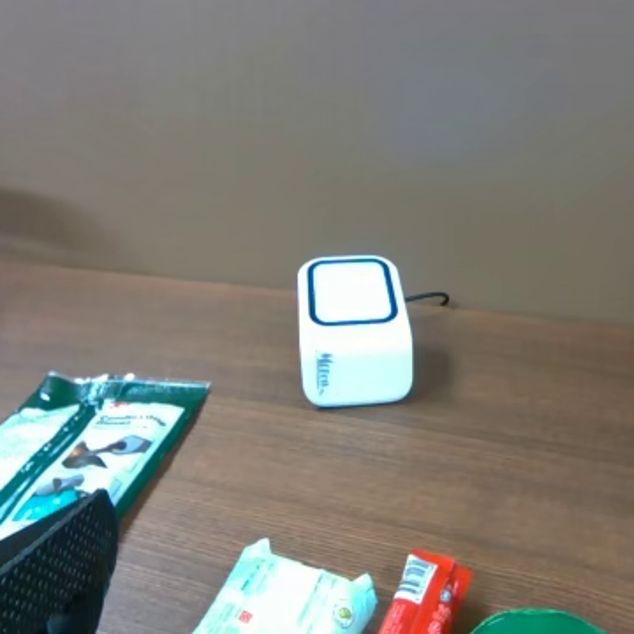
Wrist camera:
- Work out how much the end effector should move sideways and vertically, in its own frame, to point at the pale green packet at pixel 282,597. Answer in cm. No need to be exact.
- 5 centimetres left / 16 centimetres down
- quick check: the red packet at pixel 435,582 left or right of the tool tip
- Right
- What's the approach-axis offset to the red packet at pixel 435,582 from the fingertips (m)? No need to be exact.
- 0.12 metres
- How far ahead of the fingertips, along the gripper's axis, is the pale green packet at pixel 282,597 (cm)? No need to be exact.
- 11 centimetres
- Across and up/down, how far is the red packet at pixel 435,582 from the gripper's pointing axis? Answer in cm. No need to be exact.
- 2 centimetres right / 16 centimetres down
